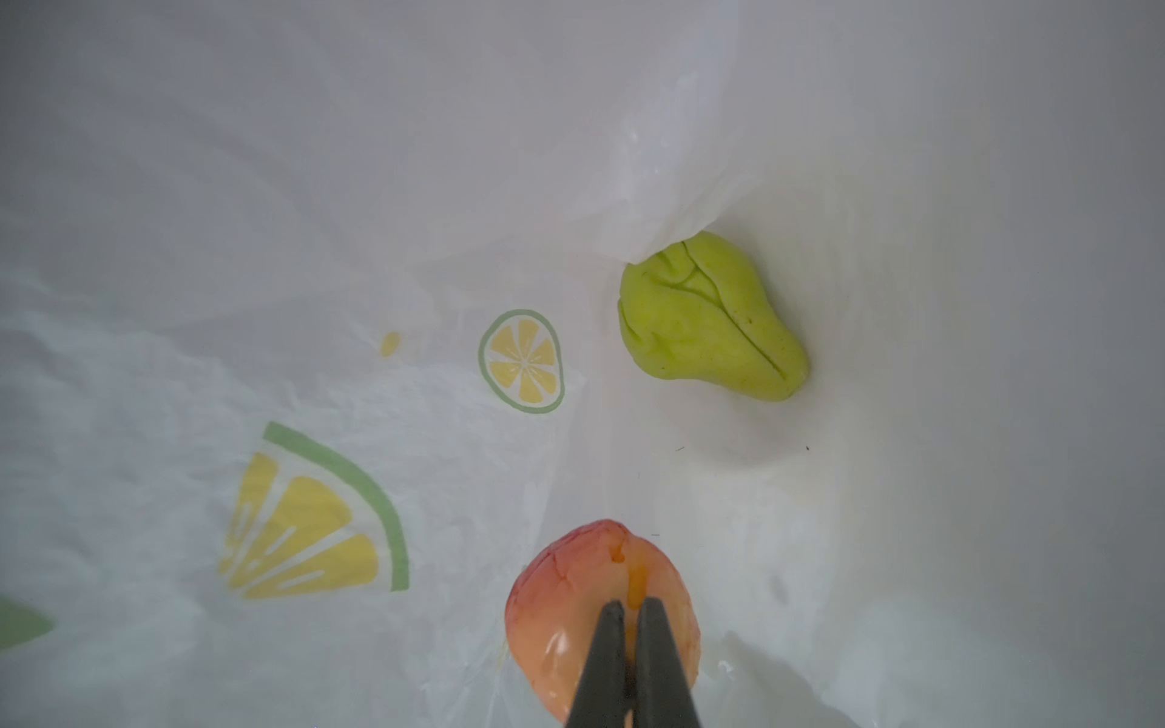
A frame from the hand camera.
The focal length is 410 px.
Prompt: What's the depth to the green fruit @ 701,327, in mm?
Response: 154 mm

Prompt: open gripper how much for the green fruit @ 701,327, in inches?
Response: 2.2 in

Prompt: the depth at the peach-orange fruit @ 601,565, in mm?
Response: 99 mm

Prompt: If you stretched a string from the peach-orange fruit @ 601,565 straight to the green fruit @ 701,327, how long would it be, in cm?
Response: 8.9 cm

